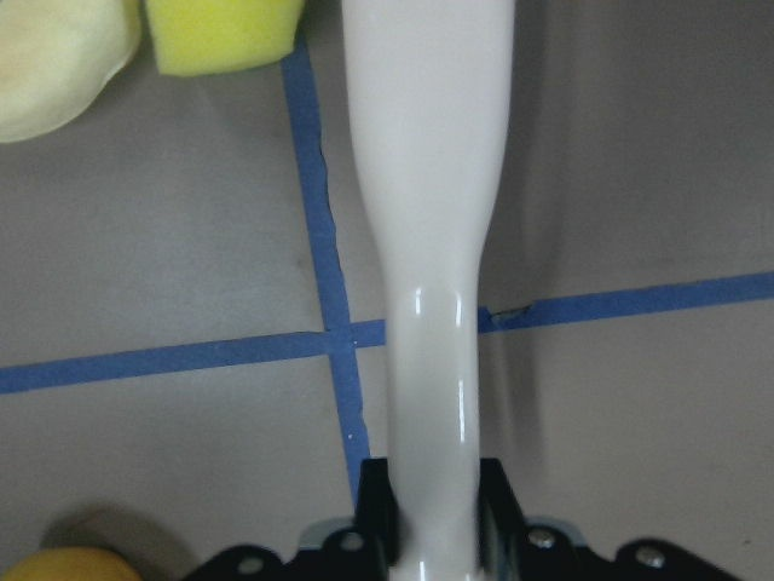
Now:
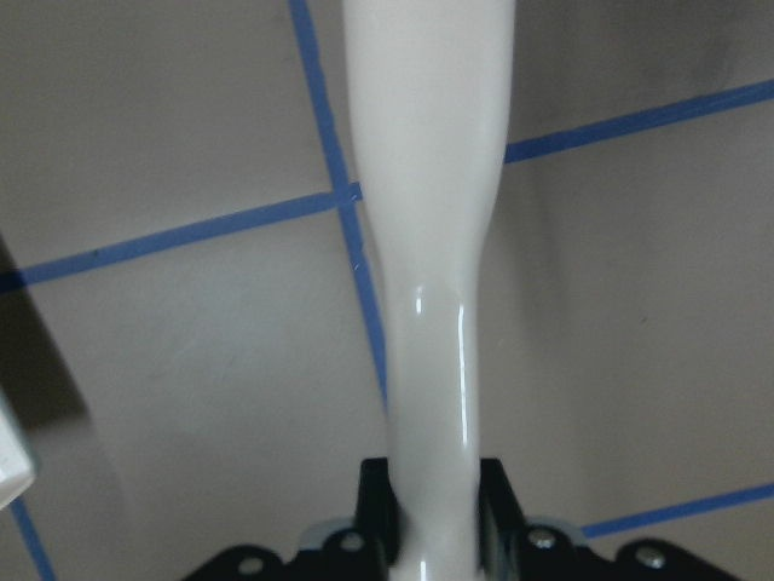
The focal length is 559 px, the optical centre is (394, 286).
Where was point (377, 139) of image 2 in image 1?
moved
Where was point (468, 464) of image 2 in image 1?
moved
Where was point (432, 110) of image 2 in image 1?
moved
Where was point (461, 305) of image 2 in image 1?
moved
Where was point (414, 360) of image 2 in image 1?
moved
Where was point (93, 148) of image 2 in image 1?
out of view
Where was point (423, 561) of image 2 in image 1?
moved
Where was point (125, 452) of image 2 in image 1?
out of view
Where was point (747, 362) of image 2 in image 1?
out of view
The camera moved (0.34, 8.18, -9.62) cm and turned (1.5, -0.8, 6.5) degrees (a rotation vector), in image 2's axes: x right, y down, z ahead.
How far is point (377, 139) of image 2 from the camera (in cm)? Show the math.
In image 1: it moved, so can't triangulate
Depth by eye ≈ 13.2 cm
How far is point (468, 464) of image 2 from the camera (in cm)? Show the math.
In image 1: it moved, so can't triangulate
Depth by eye ≈ 13.8 cm
